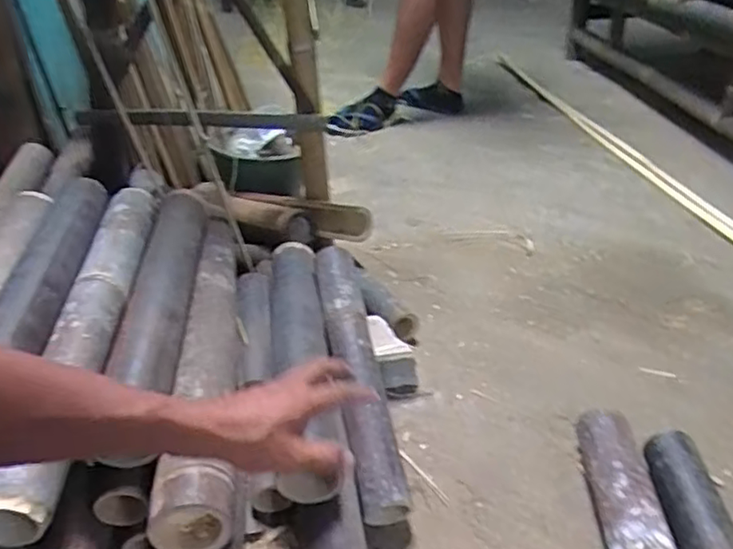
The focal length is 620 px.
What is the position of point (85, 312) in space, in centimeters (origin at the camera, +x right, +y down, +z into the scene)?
(-32.3, 4.4, 71.3)

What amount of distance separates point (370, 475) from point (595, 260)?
2.595 ft

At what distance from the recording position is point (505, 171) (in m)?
1.663

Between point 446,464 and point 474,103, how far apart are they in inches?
56.95

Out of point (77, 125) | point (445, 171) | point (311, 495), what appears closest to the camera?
point (311, 495)

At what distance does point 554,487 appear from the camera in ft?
2.695

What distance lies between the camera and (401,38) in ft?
6.307

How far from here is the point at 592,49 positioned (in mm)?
2548

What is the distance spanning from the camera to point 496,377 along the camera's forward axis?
1.005m

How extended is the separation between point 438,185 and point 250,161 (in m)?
0.519

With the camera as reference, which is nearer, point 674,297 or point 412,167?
point 674,297

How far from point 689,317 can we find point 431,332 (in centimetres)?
50.3

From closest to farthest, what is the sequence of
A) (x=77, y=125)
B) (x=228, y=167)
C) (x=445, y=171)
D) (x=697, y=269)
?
(x=77, y=125), (x=697, y=269), (x=228, y=167), (x=445, y=171)

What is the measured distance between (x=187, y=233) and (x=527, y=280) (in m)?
0.688

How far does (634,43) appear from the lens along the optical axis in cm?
244.3

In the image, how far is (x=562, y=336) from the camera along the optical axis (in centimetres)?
110.0

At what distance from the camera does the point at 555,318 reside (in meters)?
1.153

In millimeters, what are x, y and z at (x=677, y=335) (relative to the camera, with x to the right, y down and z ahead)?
(562, 110, 1119)

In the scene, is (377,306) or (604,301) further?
(604,301)

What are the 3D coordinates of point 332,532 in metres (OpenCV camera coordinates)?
(-0.036, 0.277, 0.664)

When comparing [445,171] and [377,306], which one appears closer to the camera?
[377,306]

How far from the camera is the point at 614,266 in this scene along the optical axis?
4.254 feet

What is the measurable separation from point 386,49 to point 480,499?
1586mm
